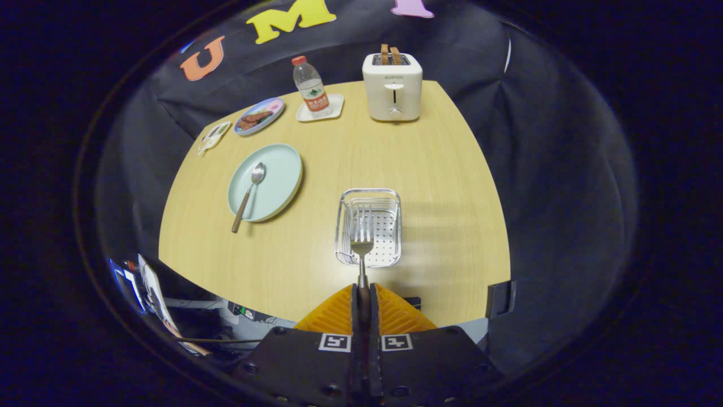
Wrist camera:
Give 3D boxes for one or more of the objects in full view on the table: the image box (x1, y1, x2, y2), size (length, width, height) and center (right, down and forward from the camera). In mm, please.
light blue plate: [228, 144, 303, 222]; [213, 204, 23]; [-232, -64, 377] mm

